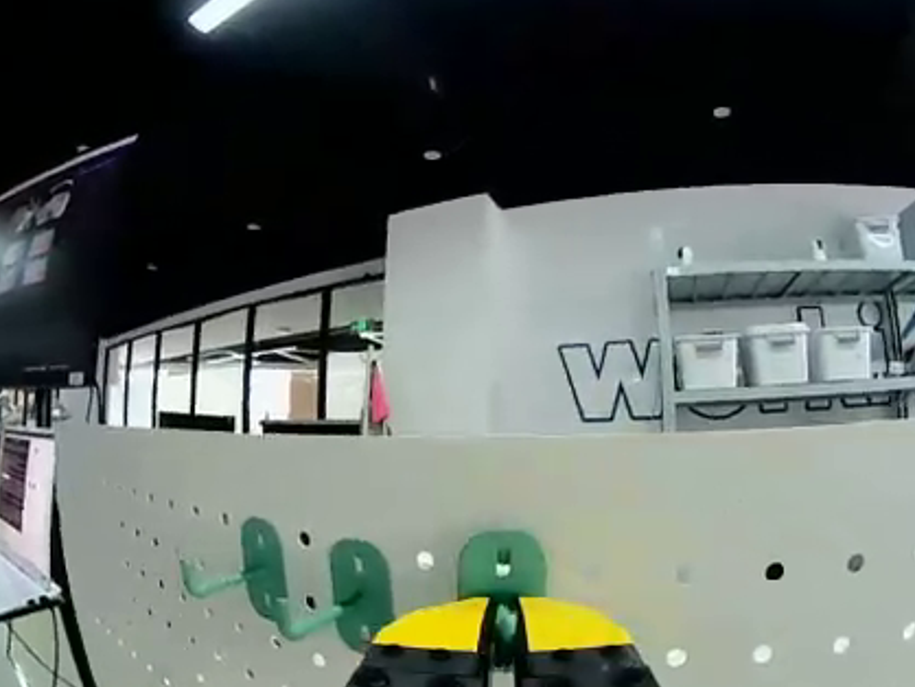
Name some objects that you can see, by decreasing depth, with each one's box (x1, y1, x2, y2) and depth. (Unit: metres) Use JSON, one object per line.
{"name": "white storage bin", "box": [674, 330, 740, 389], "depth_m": 1.853}
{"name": "white storage bin", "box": [742, 322, 810, 387], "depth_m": 1.727}
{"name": "white storage bin", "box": [810, 326, 873, 383], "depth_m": 1.640}

